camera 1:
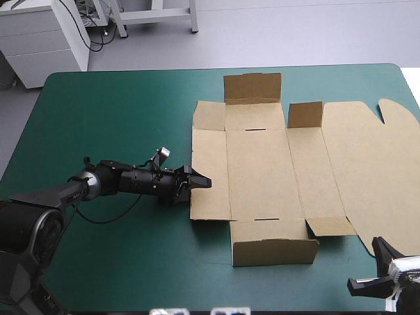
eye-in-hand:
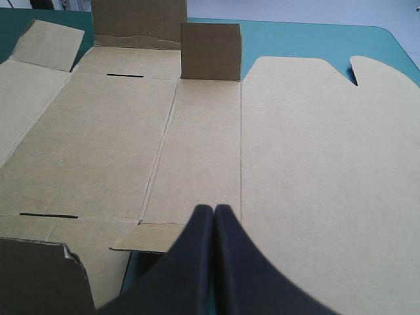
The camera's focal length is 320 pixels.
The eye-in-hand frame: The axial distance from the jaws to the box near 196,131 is 0.30 m.
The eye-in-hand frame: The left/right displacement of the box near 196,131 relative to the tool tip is 0.02 m left.
